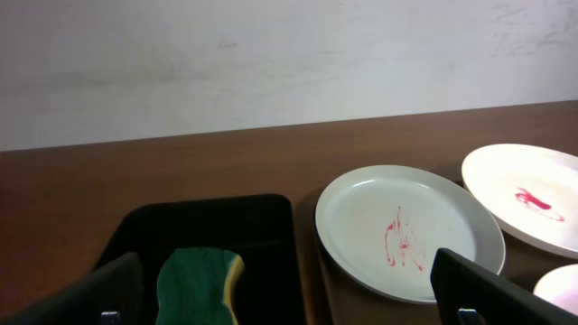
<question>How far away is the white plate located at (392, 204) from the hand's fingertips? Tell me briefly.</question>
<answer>It's 29.7 cm.</answer>
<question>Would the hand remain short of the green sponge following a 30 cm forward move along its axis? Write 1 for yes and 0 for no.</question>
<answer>0</answer>
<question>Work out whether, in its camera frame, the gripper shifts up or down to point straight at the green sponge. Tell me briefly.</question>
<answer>Camera frame says down.</answer>
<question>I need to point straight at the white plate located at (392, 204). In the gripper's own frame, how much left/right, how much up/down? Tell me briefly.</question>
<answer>The gripper should go 12.7 cm right and 13.3 cm down.</answer>
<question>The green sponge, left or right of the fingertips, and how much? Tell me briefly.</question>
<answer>Should be 8.5 cm left.</answer>
